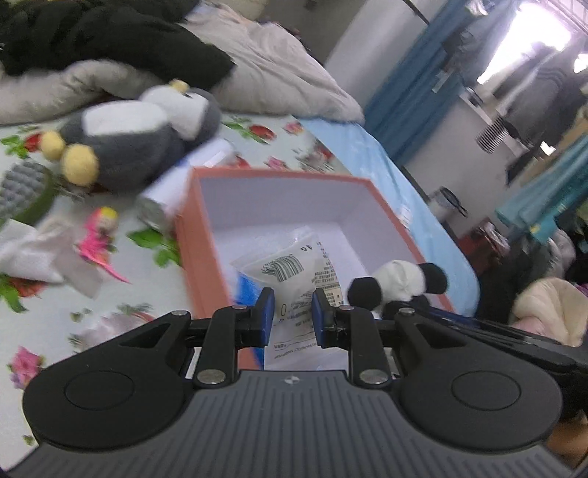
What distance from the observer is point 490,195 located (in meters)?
1.783

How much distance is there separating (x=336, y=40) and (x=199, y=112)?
1.700 meters

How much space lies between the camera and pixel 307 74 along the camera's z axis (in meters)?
0.871

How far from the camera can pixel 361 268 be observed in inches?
19.03

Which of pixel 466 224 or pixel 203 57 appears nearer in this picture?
pixel 203 57

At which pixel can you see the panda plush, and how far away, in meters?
(399, 281), 0.217 meters

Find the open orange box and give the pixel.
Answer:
[200, 235]

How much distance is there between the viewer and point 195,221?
0.278 m

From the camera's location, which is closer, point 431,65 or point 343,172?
point 343,172

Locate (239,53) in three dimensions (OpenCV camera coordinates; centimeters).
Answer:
(-15.4, -50.6, 65.9)

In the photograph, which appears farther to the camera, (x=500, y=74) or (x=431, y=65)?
(x=431, y=65)

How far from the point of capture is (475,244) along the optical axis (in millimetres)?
1445

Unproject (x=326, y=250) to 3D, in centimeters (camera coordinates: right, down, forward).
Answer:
(5.7, 3.3, 47.4)

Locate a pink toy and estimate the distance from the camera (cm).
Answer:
(101, 239), 29.9 cm

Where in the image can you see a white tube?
(184, 177)

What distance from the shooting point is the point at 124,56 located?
37.6cm

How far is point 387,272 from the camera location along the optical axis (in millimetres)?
228

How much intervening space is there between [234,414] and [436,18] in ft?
8.679

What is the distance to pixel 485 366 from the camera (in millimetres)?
53

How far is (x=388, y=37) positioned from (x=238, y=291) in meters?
2.200

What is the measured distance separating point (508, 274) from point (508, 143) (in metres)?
1.026

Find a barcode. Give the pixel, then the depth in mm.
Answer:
[284, 268], 147 mm
